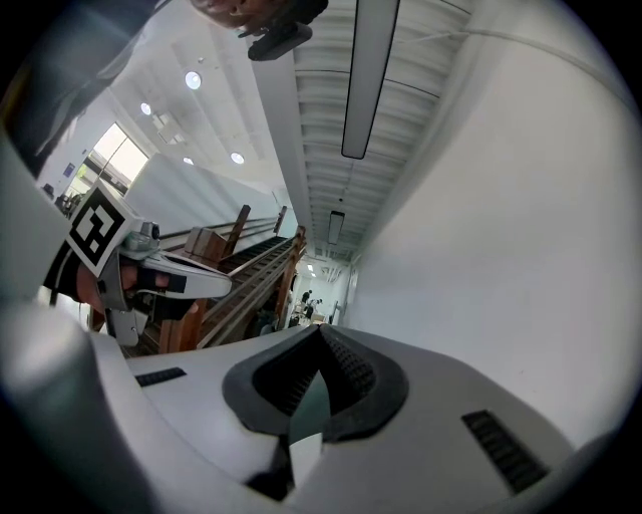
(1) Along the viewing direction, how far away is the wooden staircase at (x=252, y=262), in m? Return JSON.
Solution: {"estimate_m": 1.4}
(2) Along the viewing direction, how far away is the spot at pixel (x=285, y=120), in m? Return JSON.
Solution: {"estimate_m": 1.0}
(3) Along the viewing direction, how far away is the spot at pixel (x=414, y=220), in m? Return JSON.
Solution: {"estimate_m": 1.0}
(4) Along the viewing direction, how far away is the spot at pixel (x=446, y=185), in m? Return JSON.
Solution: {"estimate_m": 0.7}
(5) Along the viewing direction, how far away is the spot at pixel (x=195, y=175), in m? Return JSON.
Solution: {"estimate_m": 1.7}
